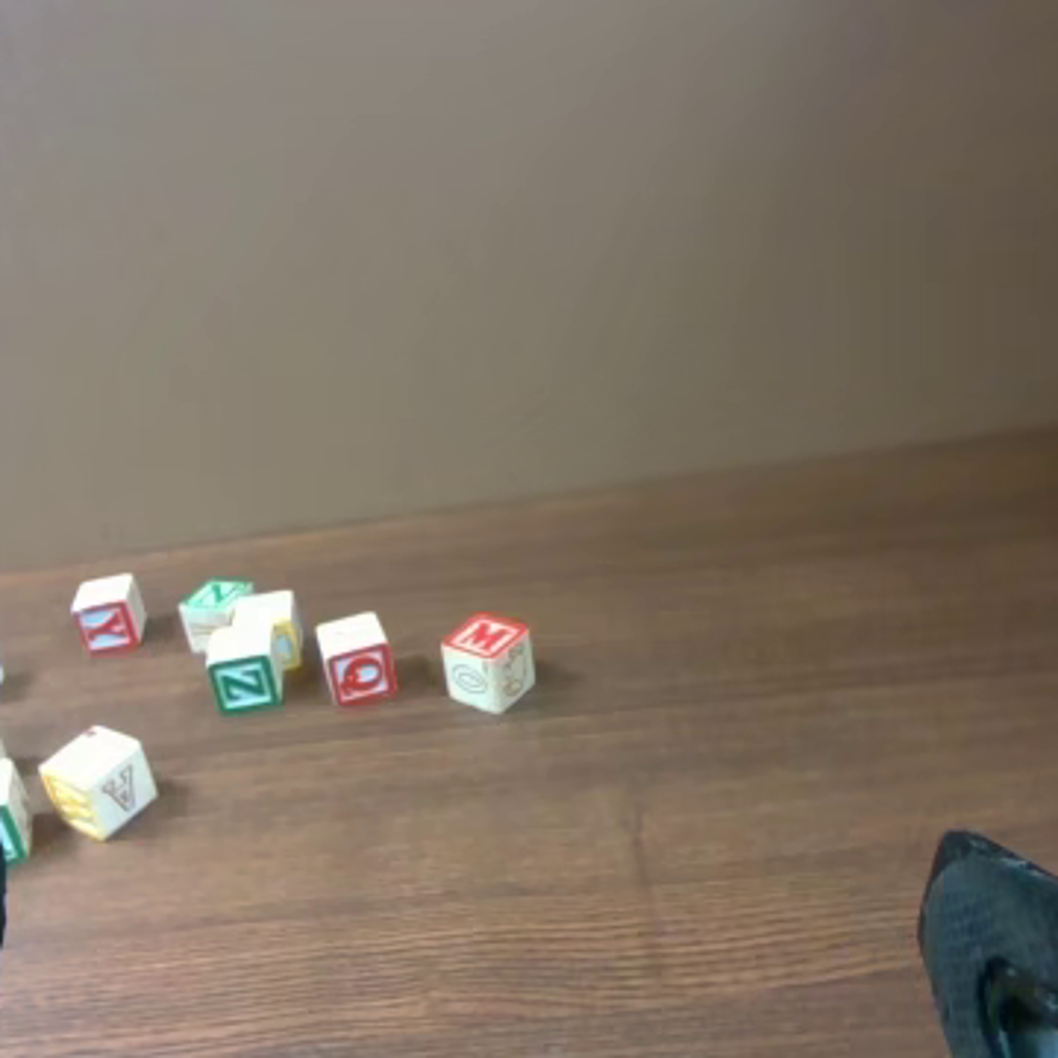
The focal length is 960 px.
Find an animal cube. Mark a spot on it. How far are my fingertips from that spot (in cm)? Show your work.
Where the fingertips would meet: pixel (462, 876), depth ≈ 9.5 cm
Animal cube: pixel (98, 777), depth ≈ 38.1 cm
Forward = object depth - fingertip depth = 38.1 - 9.5 = 28.6 cm
Right of the fingertips ≈ -14.6 cm
Down from the fingertips ≈ 6.6 cm
Distance = √(forward² + right² + down²) = √(28.6² + (-14.6)² + 6.6²) = 32.8 cm
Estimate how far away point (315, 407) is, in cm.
61.0
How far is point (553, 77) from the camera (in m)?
0.535
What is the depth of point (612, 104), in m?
0.542
